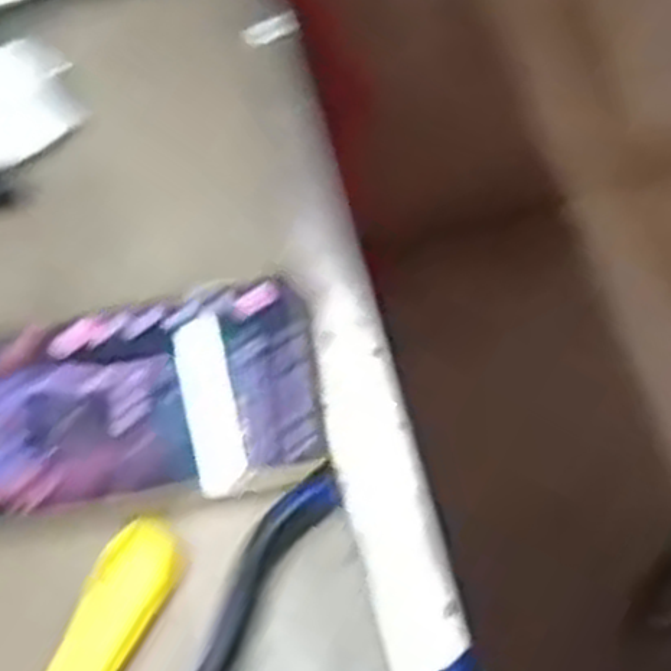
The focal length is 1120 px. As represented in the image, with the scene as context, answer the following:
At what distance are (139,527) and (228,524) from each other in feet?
0.10

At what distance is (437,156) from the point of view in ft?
3.88

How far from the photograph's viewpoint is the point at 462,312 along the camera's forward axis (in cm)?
116.1

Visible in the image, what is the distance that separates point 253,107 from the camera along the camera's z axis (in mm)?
444

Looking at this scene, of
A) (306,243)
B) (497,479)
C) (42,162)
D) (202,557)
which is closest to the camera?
(202,557)

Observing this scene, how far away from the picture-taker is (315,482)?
1.237 ft

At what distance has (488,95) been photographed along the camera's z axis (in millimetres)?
1189

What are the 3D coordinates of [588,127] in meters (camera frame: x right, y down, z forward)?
(0.256, -0.211, 1.122)

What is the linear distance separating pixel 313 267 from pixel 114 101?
115 mm

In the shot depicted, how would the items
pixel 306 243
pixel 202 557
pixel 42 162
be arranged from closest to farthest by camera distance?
pixel 202 557, pixel 306 243, pixel 42 162

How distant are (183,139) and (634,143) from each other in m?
0.71

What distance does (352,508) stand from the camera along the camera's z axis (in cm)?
37.2

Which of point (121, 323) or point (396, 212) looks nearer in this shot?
point (121, 323)

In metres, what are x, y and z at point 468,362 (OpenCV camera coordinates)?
(0.138, 0.028, 1.156)

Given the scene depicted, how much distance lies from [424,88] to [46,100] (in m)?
0.78

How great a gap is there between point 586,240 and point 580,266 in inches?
1.07

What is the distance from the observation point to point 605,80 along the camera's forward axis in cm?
109.8

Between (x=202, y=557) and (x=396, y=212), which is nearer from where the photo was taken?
(x=202, y=557)

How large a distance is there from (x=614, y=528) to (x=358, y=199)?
0.43 metres

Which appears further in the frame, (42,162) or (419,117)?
(419,117)

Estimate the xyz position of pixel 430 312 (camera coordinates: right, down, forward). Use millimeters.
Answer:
(100, -24, 1169)

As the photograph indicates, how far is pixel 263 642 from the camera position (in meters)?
0.36

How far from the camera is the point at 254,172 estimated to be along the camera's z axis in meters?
0.44
